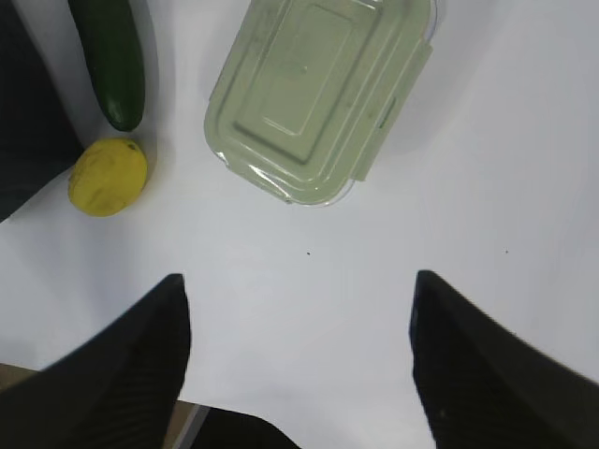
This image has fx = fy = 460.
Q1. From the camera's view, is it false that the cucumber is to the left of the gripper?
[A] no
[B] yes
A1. A

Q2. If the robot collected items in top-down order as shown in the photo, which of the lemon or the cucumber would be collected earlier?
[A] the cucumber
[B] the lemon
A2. A

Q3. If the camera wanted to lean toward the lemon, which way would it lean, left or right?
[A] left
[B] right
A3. A

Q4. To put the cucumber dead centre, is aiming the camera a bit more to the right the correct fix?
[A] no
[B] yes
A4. A

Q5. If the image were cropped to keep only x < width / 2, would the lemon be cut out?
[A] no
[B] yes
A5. A

